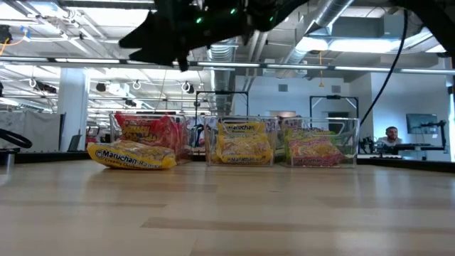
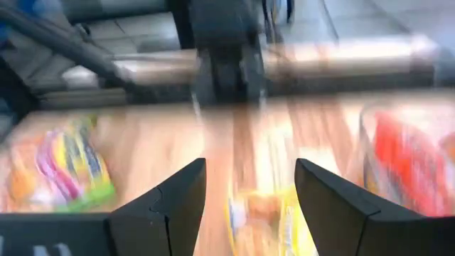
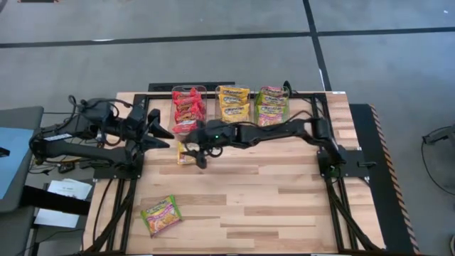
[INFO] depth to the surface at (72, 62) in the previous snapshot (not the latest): 36.4 cm
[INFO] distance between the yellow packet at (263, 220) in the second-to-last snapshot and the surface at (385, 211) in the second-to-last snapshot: 16.5 cm
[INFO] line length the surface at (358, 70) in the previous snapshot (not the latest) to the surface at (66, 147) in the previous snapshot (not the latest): 50.5 cm
